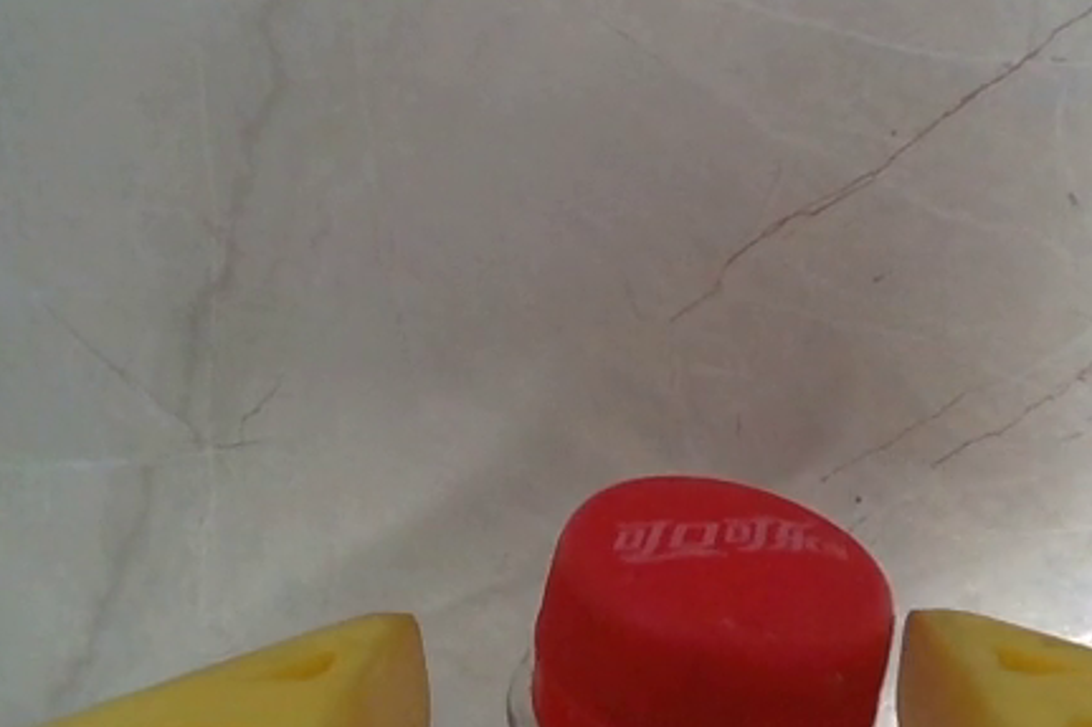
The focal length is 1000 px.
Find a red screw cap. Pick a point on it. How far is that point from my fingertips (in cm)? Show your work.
Where the fingertips would meet: pixel (660, 666), depth ≈ 9.3 cm
Red screw cap: pixel (705, 652), depth ≈ 8.5 cm
Ahead = object depth - fingertip depth = 8.5 - 9.3 = -0.8 cm
Right of the fingertips ≈ 0.4 cm
Down from the fingertips ≈ -0.4 cm
Distance = √(ahead² + right² + down²) = √((-0.8)² + 0.4² + (-0.4)²) = 1.0 cm
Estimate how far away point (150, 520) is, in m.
0.14
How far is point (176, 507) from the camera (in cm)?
13.4
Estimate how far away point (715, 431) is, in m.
0.12
